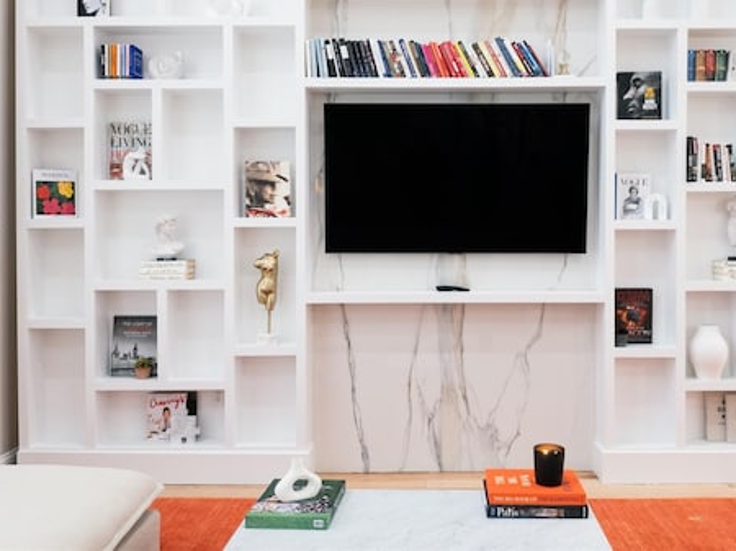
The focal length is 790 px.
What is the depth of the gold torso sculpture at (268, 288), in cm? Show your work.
Opposite edges: (270, 251), (267, 335)
Physical size ≈ 37.2 cm
Size in pixels = sqrt((270 - 267)^2 + (335 - 251)^2) = 84 px
Depth = focal length * physical size / size in pixels = 790 * 37.2 / 84 = 349.9 cm
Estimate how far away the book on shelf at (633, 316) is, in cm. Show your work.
Opposite edges: (634, 287), (633, 344)
Physical size ≈ 25.5 cm
Size in pixels = sqrt((634 - 633)^2 + (344 - 287)^2) = 57 px
Depth = focal length * physical size / size in pixels = 790 * 25.5 / 57 = 353.4 cm
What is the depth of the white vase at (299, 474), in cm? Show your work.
Opposite edges: (304, 461), (276, 499)
Physical size ≈ 12.3 cm
Size in pixels = sqrt((304 - 276)^2 + (499 - 461)^2) = 47 px
Depth = focal length * physical size / size in pixels = 790 * 12.3 / 47 = 206.7 cm
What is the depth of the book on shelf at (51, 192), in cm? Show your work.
Opposite edges: (54, 168), (54, 216)
Physical size ≈ 21.4 cm
Size in pixels = 216 - 168 = 48 px
Depth = focal length * physical size / size in pixels = 790 * 21.4 / 48 = 352.2 cm
